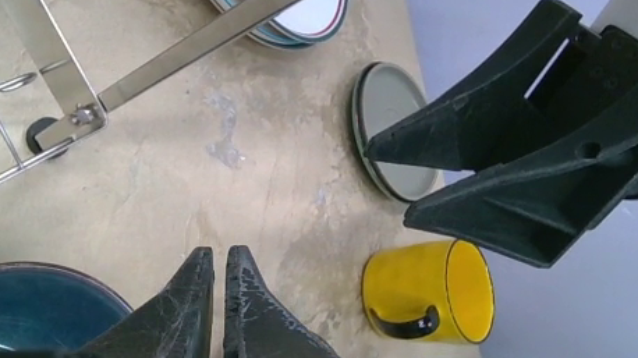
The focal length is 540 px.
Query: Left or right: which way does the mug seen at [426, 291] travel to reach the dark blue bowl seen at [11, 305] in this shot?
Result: Left.
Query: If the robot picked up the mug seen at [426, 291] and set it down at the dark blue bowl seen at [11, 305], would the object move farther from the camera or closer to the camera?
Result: Closer.
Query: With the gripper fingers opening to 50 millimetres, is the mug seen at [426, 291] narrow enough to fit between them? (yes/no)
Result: No.
